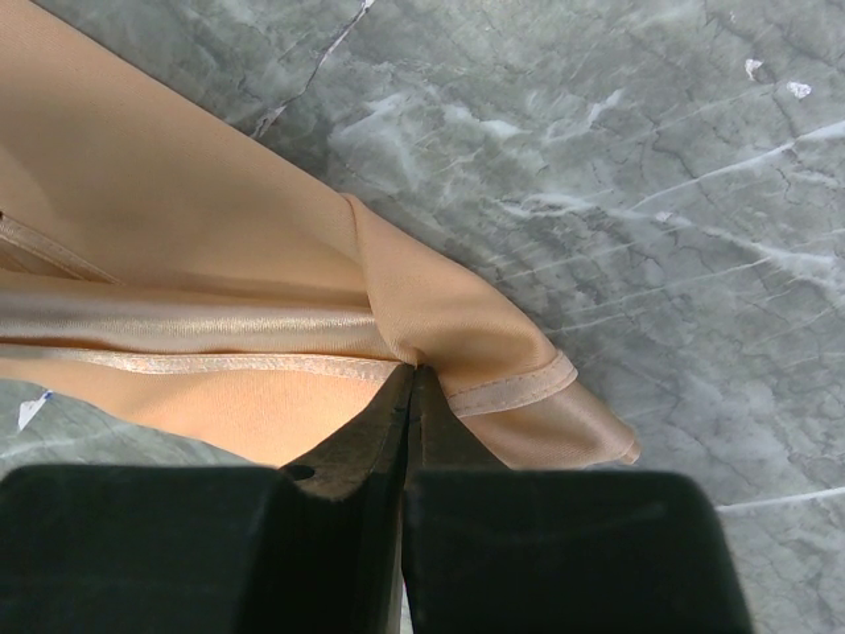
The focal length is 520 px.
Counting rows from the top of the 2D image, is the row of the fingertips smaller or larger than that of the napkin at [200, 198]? larger
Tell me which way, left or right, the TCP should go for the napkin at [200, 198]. left
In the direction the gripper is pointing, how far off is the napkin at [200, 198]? around 30 mm
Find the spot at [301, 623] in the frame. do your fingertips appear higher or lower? higher
